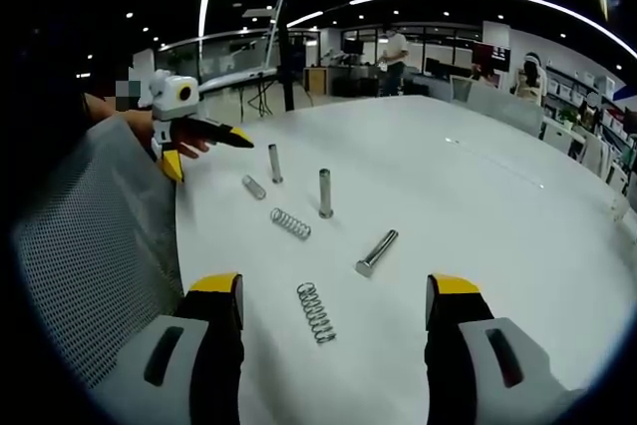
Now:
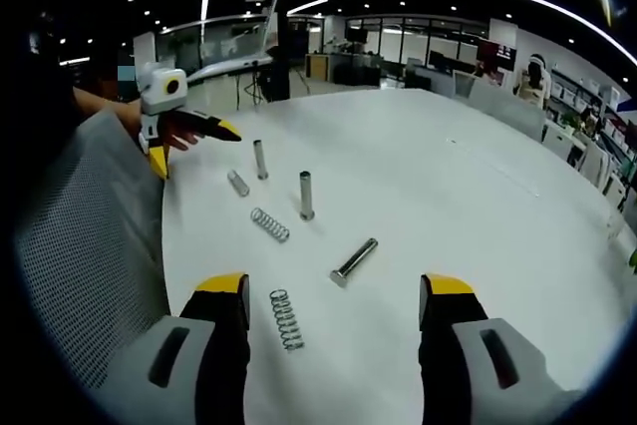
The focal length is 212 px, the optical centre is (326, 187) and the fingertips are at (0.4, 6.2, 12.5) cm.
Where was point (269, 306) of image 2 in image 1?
[297, 301]
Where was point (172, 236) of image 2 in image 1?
[187, 240]
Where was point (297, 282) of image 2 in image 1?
[323, 276]
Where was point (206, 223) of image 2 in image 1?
[223, 226]
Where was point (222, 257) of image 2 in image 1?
[240, 257]
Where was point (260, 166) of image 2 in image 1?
[275, 169]
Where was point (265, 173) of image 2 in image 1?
[280, 177]
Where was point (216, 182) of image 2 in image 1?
[230, 187]
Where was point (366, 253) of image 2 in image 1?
[388, 243]
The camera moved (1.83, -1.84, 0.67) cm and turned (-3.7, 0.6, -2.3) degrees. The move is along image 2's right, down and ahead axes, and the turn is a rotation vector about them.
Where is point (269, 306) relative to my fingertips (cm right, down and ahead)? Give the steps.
Same point in image 1: (297, 301)
Lens distortion: too large to triangulate
Depth ≈ 15.7 cm
Right of the camera ≈ -4.9 cm
Down from the camera ≈ 10.3 cm
Offset = (right, down, depth) - fingertips = (-4.9, 10.3, 15.7) - (0.4, 6.2, 12.5) = (-5.3, 4.1, 3.2) cm
Would closing now pinch that exact spot? no
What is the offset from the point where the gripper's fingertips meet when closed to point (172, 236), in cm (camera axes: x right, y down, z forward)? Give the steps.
Same point in image 1: (187, 240)
Lens distortion: too large to triangulate
Depth ≈ 21.6 cm
Right of the camera ≈ -19.9 cm
Down from the camera ≈ 6.4 cm
Offset = (right, down, depth) - fingertips = (-19.9, 6.4, 21.6) - (0.4, 6.2, 12.5) = (-20.3, 0.2, 9.1) cm
Would closing now pinch that exact spot? no
